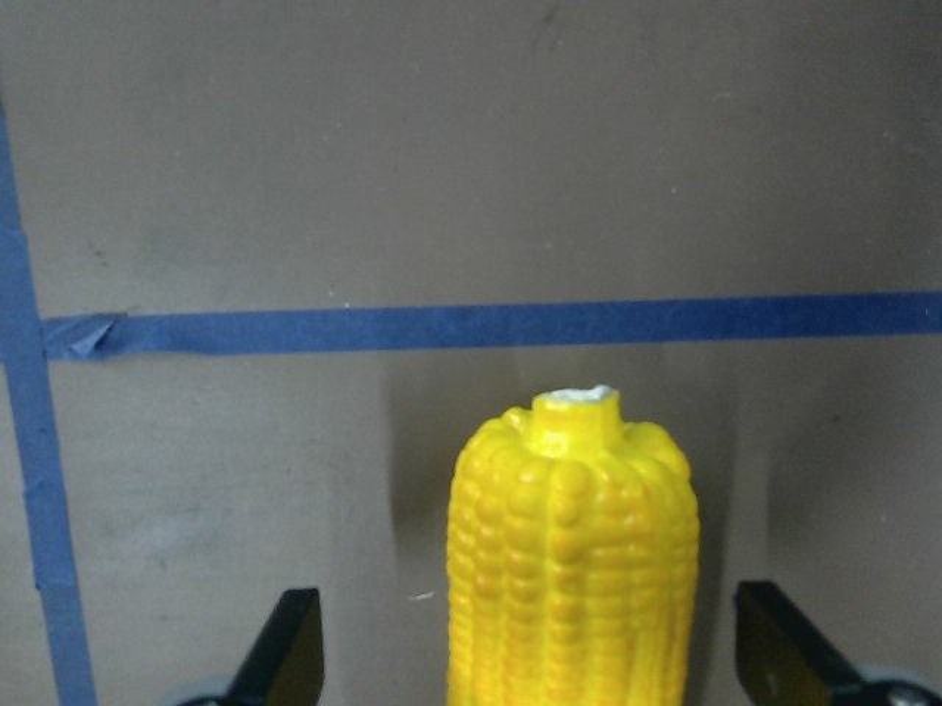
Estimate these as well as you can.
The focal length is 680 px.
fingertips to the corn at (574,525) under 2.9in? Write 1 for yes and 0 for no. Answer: 1
